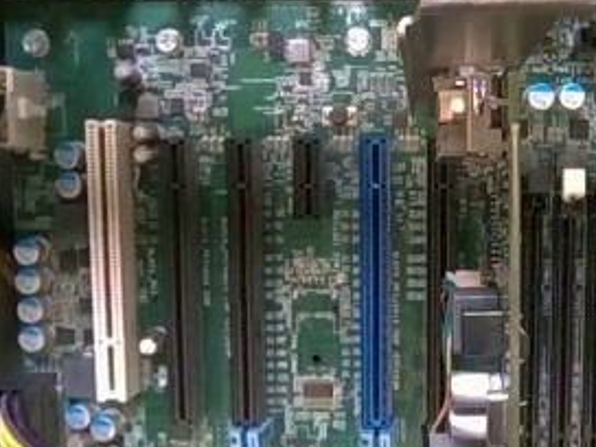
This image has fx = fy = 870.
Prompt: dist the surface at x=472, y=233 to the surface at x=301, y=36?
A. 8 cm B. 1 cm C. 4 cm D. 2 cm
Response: A

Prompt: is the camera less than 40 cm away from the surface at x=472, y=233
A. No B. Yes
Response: B

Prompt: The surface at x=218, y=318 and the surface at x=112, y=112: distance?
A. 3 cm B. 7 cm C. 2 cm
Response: B

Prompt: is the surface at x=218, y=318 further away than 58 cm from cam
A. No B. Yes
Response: A

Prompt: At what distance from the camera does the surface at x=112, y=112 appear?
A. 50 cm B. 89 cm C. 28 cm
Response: C

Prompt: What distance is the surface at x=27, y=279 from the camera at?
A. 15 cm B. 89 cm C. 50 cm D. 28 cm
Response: D

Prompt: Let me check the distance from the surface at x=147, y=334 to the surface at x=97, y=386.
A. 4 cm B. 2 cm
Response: B

